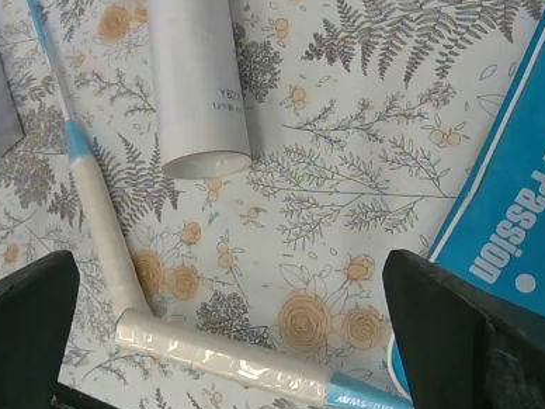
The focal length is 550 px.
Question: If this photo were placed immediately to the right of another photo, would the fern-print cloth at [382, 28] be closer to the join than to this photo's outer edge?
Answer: no

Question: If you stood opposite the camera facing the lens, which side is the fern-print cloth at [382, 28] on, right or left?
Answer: left

